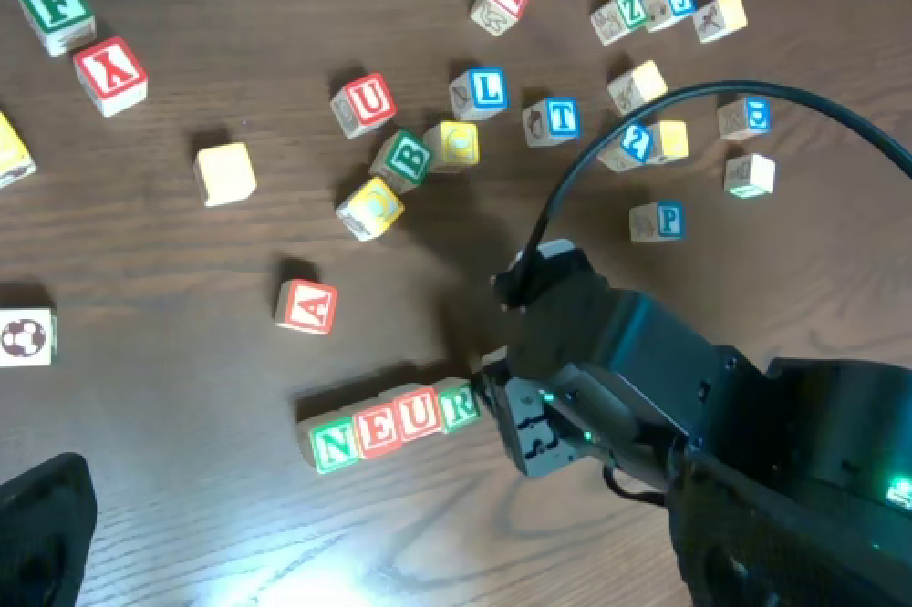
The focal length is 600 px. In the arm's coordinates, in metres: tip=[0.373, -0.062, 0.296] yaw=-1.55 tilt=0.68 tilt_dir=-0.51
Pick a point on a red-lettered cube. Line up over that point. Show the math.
Red-lettered cube: at (305, 312)
Going straight down, the gripper lands at: (189, 384)
Gap right in the picture ≈ 0.065 m
Gap up in the picture ≈ 0.047 m
Picture right, in the arm's axes = (cos(yaw), sin(yaw)) = (cos(-1.55), sin(-1.55)) = (0.021, -1.000)
Picture up, in the arm's axes = (-sin(yaw), cos(yaw)) = (1.000, 0.021)
Move = gap right × picture right + gap up × picture up = 0.065 × (0.021, -1.000) + 0.047 × (1.000, 0.021) = (0.048, -0.064) m
Goal = tip + move = (0.373, -0.062) + (0.048, -0.064) = (0.421, -0.126) m
Distance to move = √(0.048² + (-0.064)²) = 0.080 m
Lined up to begin with (within 0.02 m)? 0.080 ≥ 0.02, so no
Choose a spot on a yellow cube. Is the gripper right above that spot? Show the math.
Yellow cube: at (369, 208)
Going straight down, the gripper lands at: (189, 384)
Gap right in the picture ≈ 0.105 m
Gap up in the picture ≈ 0.117 m
Picture right, in the arm's axes = (cos(yaw), sin(yaw)) = (cos(-1.55), sin(-1.55)) = (0.021, -1.000)
Picture up, in the arm's axes = (-sin(yaw), cos(yaw)) = (1.000, 0.021)
Move = gap right × picture right + gap up × picture up = 0.105 × (0.021, -1.000) + 0.117 × (1.000, 0.021) = (0.119, -0.103) m
Goal = tip + move = (0.373, -0.062) + (0.119, -0.103) = (0.492, -0.165) m
Distance to move = √(0.119² + (-0.103)²) = 0.157 m
Lined up (within 0.02 m)? 0.157 ≥ 0.02, so no
